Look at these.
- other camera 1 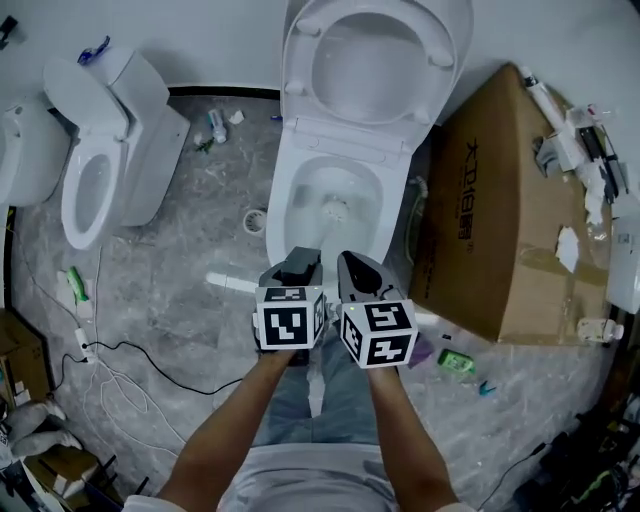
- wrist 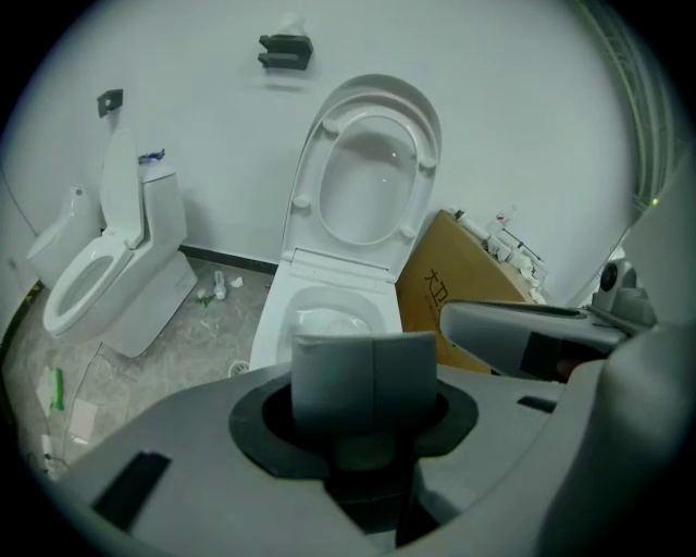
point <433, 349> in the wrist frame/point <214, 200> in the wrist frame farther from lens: Point <214, 200> in the wrist frame.
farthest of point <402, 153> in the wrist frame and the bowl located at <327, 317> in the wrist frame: The bowl located at <327, 317> in the wrist frame.
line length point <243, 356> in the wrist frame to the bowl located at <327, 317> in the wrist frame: 45.5 centimetres.
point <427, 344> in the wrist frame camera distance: 6.6 centimetres.
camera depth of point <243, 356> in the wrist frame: 61.4 centimetres.
